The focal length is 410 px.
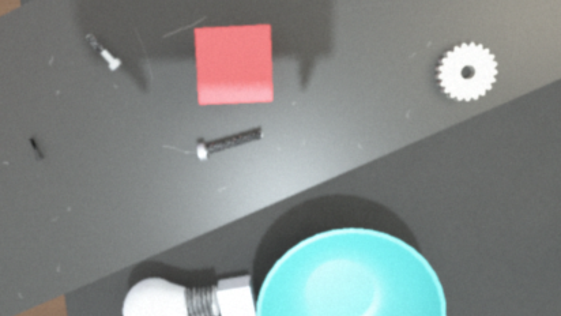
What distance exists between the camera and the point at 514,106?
0.353 meters

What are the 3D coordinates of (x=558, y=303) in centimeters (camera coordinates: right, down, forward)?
(24.4, 12.8, 39.1)

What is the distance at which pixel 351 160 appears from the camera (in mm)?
353

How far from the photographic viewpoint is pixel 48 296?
0.361 m

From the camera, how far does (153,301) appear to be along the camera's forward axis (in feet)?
1.064

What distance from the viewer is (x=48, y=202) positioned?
0.344 m

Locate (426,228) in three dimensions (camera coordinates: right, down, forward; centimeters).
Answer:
(12.5, 6.0, 37.0)

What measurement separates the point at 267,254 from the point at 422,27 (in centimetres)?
23.0

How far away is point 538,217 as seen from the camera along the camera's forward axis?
1.226ft

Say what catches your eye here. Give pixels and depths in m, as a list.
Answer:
- bolt [225, 145]: 0.333 m
- gear [477, 67]: 0.336 m
- bowl [347, 311]: 0.377 m
- bulb [166, 307]: 0.327 m
- cube [234, 64]: 0.280 m

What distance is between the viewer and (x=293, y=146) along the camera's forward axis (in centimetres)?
34.8

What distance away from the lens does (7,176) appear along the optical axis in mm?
337
